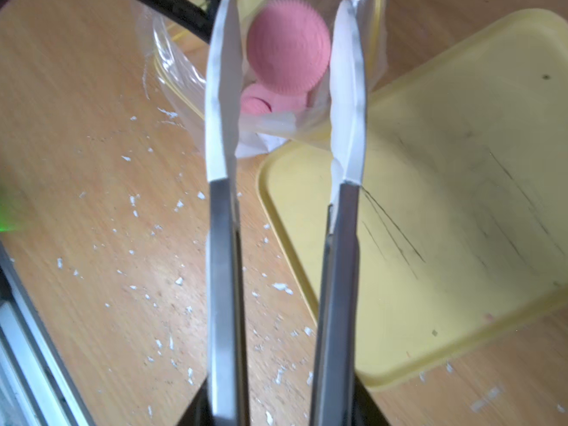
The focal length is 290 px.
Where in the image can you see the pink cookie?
(288, 46)

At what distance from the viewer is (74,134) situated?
35.1 cm

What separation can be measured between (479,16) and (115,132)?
1.324 ft

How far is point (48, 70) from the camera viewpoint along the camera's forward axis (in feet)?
1.239

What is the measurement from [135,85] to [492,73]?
0.380 m

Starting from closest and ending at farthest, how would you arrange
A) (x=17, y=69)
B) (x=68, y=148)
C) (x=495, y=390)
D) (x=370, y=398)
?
1. (x=370, y=398)
2. (x=495, y=390)
3. (x=68, y=148)
4. (x=17, y=69)

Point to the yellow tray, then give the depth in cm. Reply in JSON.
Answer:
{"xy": [526, 153], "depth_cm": 25.9}

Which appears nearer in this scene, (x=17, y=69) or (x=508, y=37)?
(x=508, y=37)

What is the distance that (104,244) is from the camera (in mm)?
316

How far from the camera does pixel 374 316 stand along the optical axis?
255 mm

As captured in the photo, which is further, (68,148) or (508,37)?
(68,148)

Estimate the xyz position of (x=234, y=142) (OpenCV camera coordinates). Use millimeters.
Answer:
(-15, -20, 87)

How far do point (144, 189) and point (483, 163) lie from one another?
338mm

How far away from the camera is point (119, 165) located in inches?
13.05

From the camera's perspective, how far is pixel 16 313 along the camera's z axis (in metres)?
0.320

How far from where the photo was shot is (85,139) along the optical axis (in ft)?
1.137

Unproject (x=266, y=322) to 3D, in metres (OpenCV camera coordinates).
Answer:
(-0.017, 0.097, 0.271)

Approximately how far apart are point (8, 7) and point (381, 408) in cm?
67.0

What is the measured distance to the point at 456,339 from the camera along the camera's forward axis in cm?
24.1
